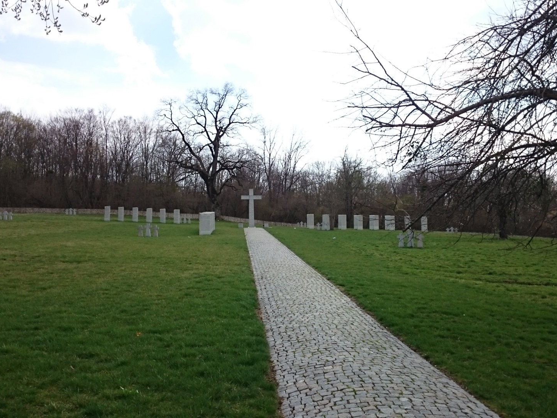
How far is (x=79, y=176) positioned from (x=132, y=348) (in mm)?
59341

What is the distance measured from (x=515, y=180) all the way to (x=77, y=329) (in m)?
6.52

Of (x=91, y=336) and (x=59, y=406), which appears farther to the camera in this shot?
(x=91, y=336)

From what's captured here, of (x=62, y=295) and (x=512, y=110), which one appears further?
(x=62, y=295)

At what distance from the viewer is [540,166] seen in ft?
17.6

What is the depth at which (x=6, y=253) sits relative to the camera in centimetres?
1528

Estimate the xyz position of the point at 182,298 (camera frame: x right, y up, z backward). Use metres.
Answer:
(-1.95, -1.82, -8.89)

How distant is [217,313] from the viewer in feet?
25.2

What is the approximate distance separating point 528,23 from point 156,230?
22413mm

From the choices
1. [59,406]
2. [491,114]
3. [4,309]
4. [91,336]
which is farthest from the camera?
[4,309]

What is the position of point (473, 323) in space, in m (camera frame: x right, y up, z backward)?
(3.39, -1.98, -7.54)

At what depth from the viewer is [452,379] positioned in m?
5.06

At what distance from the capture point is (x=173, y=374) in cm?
483

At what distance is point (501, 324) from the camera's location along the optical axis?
24.8 feet

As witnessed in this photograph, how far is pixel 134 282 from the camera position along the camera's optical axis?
10597 mm

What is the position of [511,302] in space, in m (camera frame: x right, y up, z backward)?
(5.11, -2.04, -9.54)

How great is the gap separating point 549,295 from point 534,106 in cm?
735

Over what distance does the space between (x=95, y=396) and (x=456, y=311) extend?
670cm

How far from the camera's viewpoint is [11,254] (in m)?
15.1

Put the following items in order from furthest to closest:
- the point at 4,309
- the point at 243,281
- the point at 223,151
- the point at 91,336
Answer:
the point at 223,151 → the point at 243,281 → the point at 4,309 → the point at 91,336

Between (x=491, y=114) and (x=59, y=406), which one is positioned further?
(x=491, y=114)

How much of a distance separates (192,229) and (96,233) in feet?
24.1

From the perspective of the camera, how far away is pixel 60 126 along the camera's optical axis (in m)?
60.8
